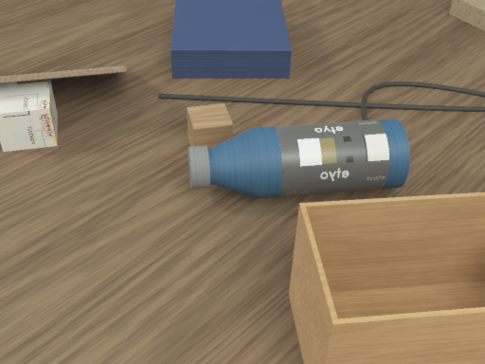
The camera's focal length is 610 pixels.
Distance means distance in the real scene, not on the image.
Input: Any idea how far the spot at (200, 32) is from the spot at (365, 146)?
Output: About 233 mm.
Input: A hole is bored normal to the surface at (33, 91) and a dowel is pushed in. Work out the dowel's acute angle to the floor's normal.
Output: About 0 deg.
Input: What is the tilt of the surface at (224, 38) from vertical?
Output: About 90 deg.
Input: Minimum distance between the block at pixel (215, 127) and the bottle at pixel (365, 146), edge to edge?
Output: About 19 mm.
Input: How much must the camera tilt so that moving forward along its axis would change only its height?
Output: About 50 deg.
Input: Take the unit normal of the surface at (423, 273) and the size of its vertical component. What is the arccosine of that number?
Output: About 90 deg.
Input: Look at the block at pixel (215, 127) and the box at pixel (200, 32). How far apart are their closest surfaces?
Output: About 89 mm.
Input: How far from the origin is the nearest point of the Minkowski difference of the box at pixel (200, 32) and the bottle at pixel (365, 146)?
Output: About 129 mm.
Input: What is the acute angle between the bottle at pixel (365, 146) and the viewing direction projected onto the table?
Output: About 80 deg.
